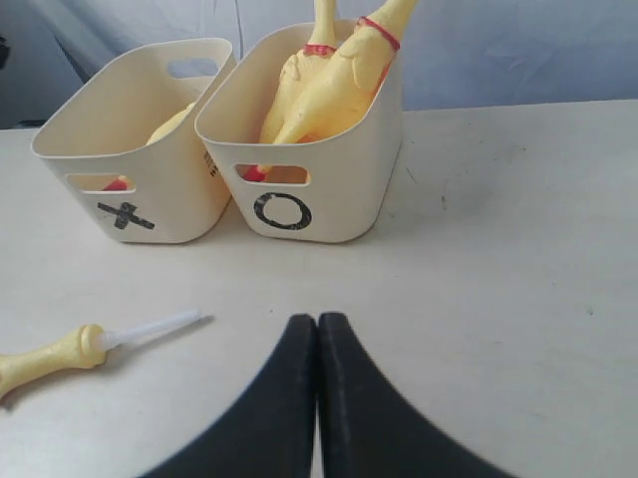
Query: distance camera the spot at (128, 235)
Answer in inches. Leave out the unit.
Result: 23.0
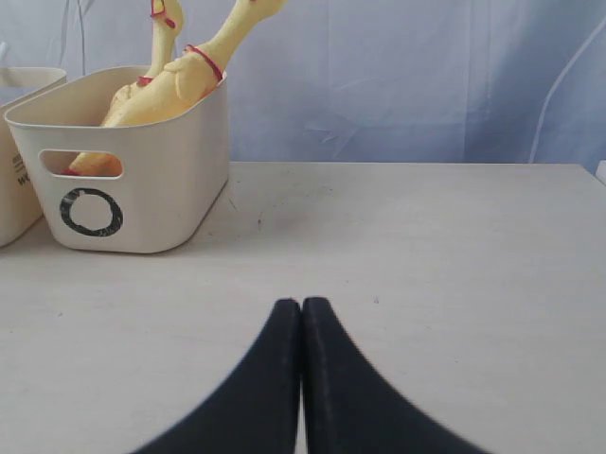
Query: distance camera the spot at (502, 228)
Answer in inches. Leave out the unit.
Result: 21.0
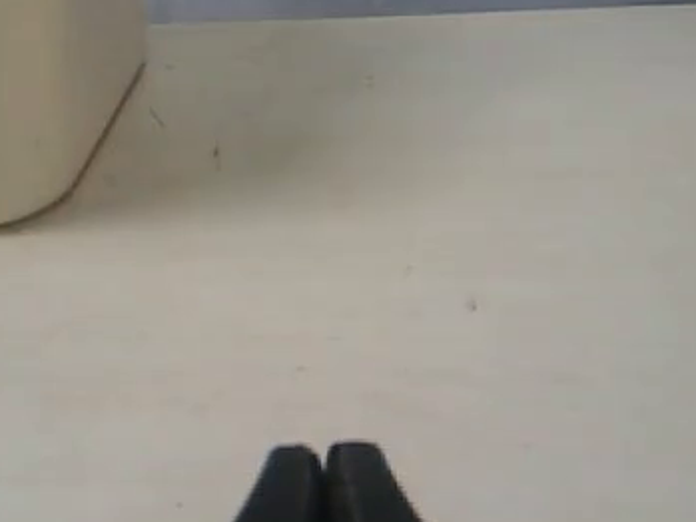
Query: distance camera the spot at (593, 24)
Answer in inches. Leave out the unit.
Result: 25.7
